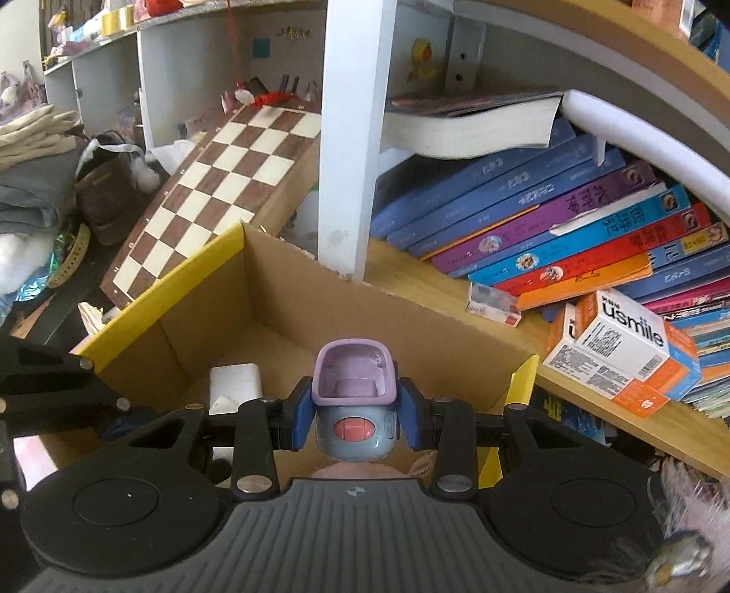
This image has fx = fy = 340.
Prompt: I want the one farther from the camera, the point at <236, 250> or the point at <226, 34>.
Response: It would be the point at <226, 34>.

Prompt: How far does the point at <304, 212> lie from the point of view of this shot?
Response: Roughly 13.7 inches from the viewpoint.

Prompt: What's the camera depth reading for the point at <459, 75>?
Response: The point at <459, 75> sits about 14.2 inches away.

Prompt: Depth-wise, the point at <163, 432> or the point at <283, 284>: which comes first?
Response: The point at <163, 432> sits closer.

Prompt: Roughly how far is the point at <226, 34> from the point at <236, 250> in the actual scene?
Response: Around 19.5 inches.

